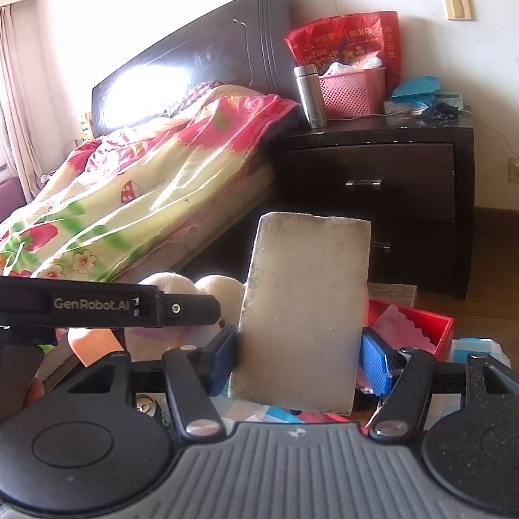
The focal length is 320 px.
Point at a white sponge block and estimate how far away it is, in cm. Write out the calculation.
Position in the image: (305, 306)
Edge pixels: (289, 408), (317, 216)
Size in pixels = √((317 - 289)² + (408 - 216)²) = 194 px
Actual size ≈ 8.1 cm
Depth = focal length · actual size / size in pixels = 320 · 8.1 / 194 = 13.4 cm
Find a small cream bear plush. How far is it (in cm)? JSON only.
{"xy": [144, 343], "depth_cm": 18.2}
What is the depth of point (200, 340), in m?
0.192
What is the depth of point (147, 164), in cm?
77.7
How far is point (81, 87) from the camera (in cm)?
169.9
